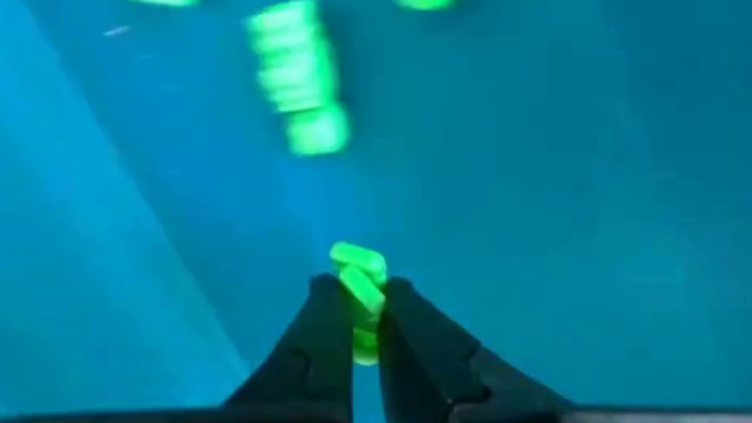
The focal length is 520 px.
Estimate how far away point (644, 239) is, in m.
0.116
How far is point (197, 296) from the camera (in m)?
0.175
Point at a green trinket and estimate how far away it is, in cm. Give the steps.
Pixel: (359, 280)
Endpoints: (355, 246), (379, 350)
Apparent size = √((379 − 355)² + (350 − 246)²) = 107 px
Real size ≈ 2.0 cm
Distance from the camera = focal length × real size ÷ apparent size = 520 × 2.0 ÷ 107 = 9.7 cm
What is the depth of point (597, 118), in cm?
10.9
